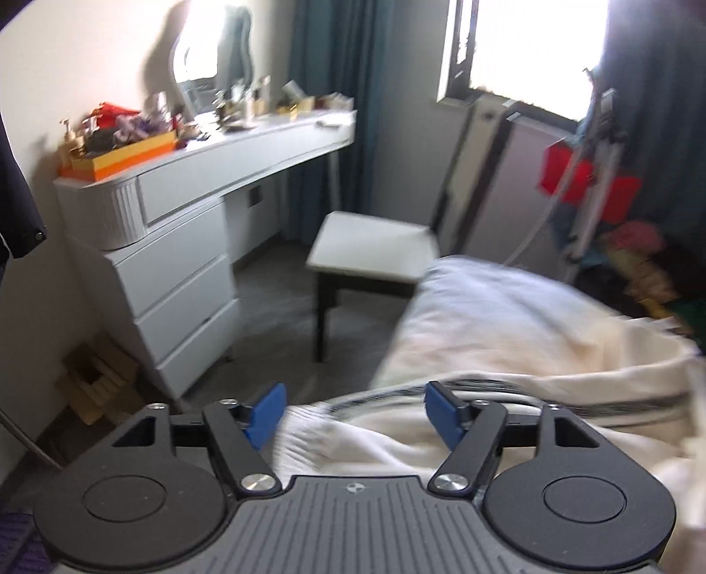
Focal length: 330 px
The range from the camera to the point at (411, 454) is 0.29 m.
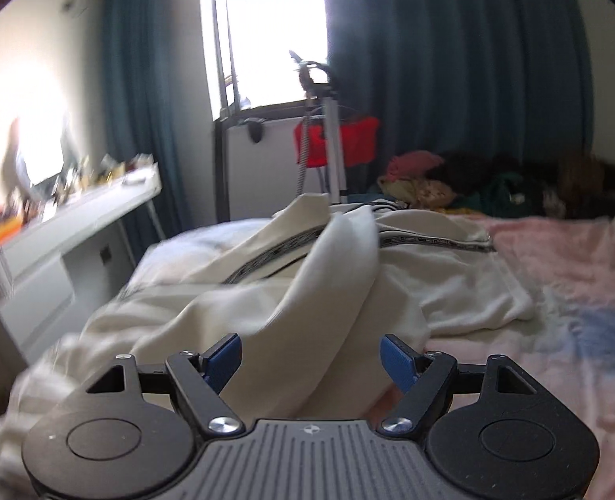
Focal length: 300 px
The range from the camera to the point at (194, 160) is 1.87 m.
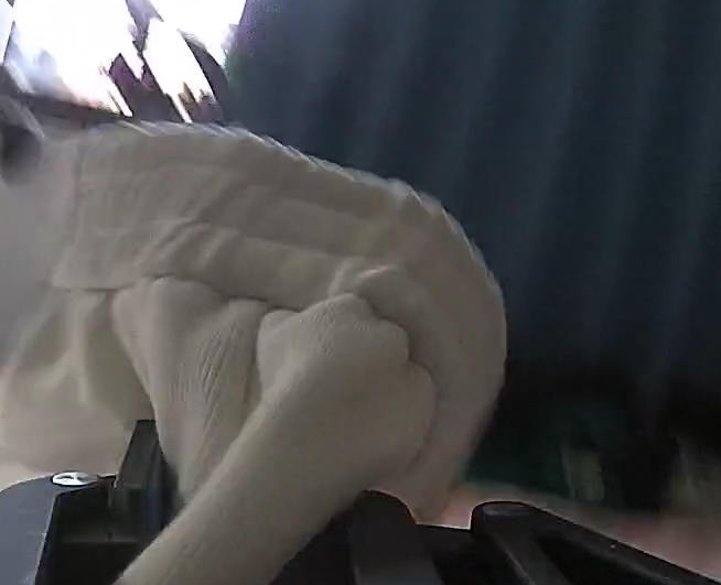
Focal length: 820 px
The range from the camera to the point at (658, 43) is 1.71 m.
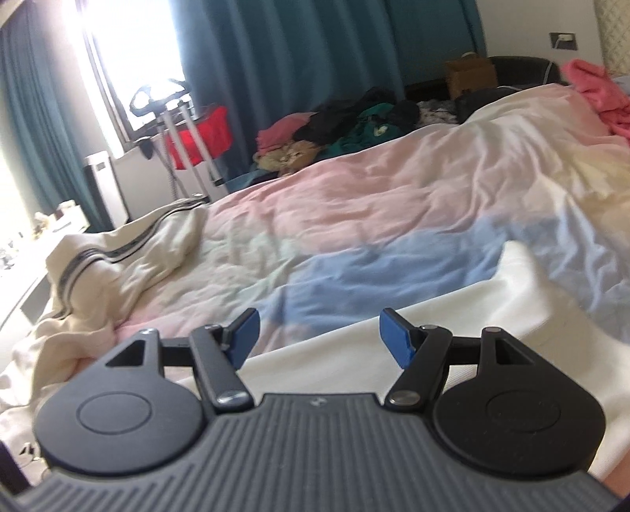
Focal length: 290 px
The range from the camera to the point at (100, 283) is 0.39 m.
